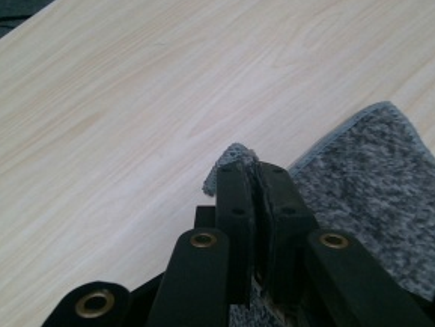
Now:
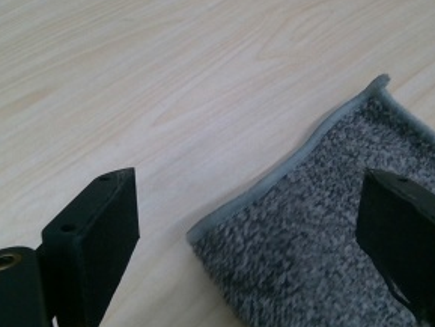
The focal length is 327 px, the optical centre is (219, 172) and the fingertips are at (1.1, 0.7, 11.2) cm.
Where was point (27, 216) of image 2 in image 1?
[96, 220]
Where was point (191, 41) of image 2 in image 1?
[215, 57]
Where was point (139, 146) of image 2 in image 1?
[179, 156]
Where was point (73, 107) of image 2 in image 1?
[121, 127]
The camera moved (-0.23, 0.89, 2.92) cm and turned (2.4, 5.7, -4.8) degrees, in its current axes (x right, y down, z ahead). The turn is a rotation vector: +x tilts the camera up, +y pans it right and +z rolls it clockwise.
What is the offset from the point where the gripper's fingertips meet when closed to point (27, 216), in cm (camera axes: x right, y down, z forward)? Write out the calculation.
Match in image 1: (96, 220)
Lens distortion: small
Corrected for the turn = (96, 220) rotated by (-2.4, -5.7, 4.8) degrees = (52, 224)
Parallax in x = 52 - 27 = 25 px
Pixels from centre = 52 - 219 = -167 px
Depth = (focal length · move right - pixels from centre · move ahead) / parallax = (327 · (-0.23) - (-167) · 2.92) / 25 = (-75.21 - (-487.64)) / 25 = 412.43 / 25 = 16.5 cm
Right of the camera = (x - centre x) · depth / focal length = (27 - 219) · 16.5 / 327 = -9.7 cm
Down from the camera = (y - centre y) · depth / focal length = (216 - 172) · 16.5 / 327 = 2.2 cm
Offset = (right, down, depth) - fingertips = (-9.7, 2.2, 16.5) - (1.1, 0.7, 11.2) = (-10.8, 1.5, 5.3) cm
Would the fingertips close on that exact spot? no
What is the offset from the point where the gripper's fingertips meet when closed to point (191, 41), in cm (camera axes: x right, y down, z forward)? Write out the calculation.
Match in image 1: (215, 57)
Lens distortion: small
Corrected for the turn = (215, 57) rotated by (-2.4, -5.7, 4.8) degrees = (192, 70)
Parallax in y = 70 - 41 = 29 px
Pixels from centre = 70 - 172 = -102 px
Depth = (focal length · move down - pixels from centre · move ahead) / parallax = (327 · 0.89 - (-102) · 2.92) / 29 = (291.03 - (-297.84)) / 29 = 588.87 / 29 = 20.3 cm
Right of the camera = (x - centre x) · depth / focal length = (191 - 219) · 20.3 / 327 = -1.7 cm
Down from the camera = (y - centre y) · depth / focal length = (41 - 172) · 20.3 / 327 = -8.1 cm
Offset = (right, down, depth) - fingertips = (-1.7, -8.1, 20.3) - (1.1, 0.7, 11.2) = (-2.8, -8.8, 9.1) cm
Would the fingertips close on that exact spot? no
